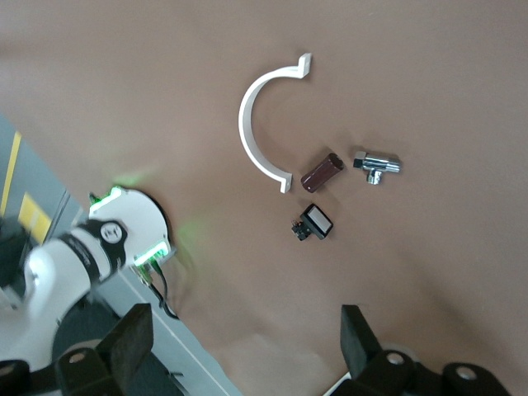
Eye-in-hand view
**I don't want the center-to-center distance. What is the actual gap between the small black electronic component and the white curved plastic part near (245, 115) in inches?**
1.6 in

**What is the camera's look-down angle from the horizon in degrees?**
52 degrees

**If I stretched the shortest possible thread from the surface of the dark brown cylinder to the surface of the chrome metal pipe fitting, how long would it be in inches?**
0.6 in

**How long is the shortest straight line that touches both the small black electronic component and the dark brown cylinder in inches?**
1.2 in

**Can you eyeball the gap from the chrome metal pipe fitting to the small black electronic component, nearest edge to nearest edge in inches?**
3.7 in

